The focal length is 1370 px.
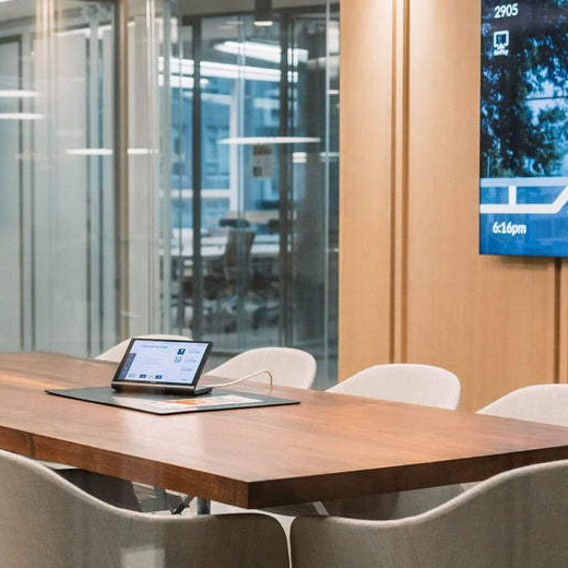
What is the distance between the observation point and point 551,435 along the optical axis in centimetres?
349

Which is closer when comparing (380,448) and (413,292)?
(380,448)

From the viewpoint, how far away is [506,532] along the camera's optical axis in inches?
108

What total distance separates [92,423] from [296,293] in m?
5.01

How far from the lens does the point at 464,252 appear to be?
6.41 metres

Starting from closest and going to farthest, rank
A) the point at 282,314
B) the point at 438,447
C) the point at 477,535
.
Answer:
the point at 477,535
the point at 438,447
the point at 282,314

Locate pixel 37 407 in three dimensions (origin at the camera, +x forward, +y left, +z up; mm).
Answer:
(3871, 701, -353)

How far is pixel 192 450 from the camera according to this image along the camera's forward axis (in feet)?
10.3

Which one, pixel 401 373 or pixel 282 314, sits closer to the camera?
pixel 401 373

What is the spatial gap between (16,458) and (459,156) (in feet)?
13.0

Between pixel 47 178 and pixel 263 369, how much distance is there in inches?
114

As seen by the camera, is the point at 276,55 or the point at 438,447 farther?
the point at 276,55

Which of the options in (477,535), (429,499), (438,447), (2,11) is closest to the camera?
(477,535)

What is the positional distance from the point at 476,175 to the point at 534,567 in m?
3.73

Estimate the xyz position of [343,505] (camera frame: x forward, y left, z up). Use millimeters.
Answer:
(3986, -172, -641)

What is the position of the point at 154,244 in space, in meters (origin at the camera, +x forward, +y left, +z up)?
(7.63, 0.72, 0.22)

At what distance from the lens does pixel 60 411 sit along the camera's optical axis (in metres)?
3.81

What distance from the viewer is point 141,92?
24.8 feet

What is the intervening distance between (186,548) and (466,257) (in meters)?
3.67

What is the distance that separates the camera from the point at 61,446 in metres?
3.29

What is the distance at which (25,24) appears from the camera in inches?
285

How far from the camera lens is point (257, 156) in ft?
27.7

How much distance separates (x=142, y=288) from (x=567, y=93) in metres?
2.78
